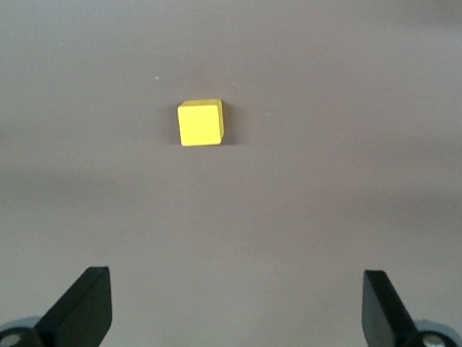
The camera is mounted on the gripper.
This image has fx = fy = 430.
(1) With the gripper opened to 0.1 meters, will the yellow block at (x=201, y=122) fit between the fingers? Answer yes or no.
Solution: yes
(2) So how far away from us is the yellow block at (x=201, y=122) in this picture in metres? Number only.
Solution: 0.526
